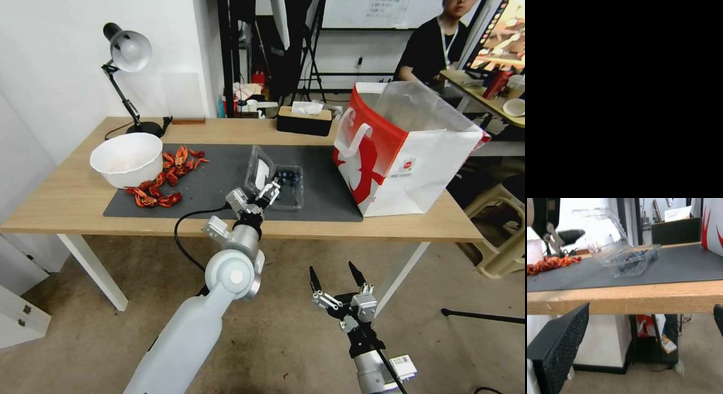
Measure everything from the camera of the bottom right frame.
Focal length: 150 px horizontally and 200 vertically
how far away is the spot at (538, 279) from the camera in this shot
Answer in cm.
47.3 cm
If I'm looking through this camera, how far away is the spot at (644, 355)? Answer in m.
1.213 m
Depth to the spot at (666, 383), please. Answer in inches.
40.3 in
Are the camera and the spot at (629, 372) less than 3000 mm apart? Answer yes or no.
yes
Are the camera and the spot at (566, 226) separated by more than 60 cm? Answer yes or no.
yes
